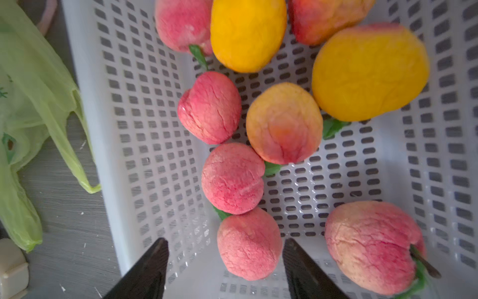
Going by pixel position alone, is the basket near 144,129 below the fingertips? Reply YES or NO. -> NO
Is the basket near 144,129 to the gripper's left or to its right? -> left
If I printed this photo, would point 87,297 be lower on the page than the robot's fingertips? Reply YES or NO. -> YES
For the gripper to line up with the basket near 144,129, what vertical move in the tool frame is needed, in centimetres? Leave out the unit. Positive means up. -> 3.5
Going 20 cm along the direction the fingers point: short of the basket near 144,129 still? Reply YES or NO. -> NO
